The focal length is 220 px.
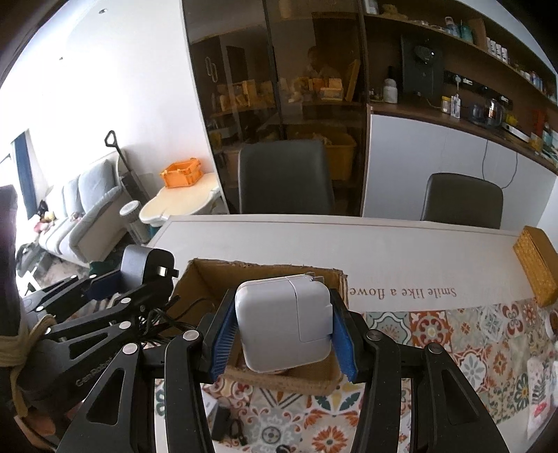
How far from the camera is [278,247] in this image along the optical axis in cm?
53.5

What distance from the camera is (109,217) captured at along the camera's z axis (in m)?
1.49

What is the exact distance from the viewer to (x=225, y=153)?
3.808 ft

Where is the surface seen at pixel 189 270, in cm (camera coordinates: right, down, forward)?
(-14.3, 4.7, 30.9)

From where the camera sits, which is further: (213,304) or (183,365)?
(213,304)

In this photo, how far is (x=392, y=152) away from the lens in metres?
0.82

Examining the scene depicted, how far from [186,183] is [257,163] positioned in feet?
2.72

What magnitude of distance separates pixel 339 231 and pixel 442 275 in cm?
29.5

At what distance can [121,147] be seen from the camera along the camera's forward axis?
152.3cm

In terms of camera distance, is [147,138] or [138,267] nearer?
[138,267]

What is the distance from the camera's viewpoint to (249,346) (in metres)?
0.09

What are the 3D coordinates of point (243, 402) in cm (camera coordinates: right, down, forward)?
(-6.4, 26.7, 27.5)

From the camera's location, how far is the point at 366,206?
1040mm

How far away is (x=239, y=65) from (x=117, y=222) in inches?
68.32

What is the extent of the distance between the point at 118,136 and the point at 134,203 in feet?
2.79

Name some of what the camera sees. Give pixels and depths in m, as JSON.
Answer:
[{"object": "patterned tile cloth", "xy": [453, 335], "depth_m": 0.294}, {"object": "white charger", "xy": [284, 324], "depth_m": 0.088}]

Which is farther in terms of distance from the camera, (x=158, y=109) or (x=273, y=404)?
(x=158, y=109)

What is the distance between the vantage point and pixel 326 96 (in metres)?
0.88
